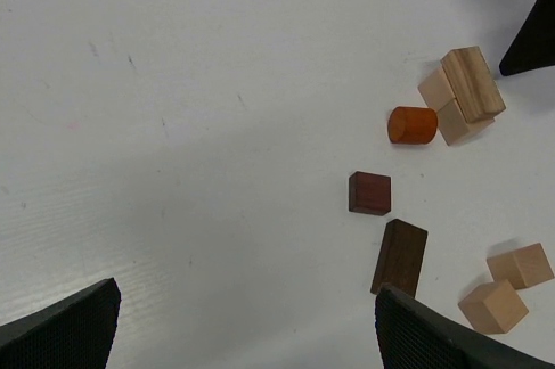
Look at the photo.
2 cm wide hole, the orange cylinder at 414,125 pass or not
True or false?
=> False
Distance of the orange cylinder at 414,125 from the lens?
=> ~34.9 cm
How much is the width of the dark block at 370,197?
=> ~3.2 cm
What's the depth to the dark block at 370,197?
=> ~33.8 cm
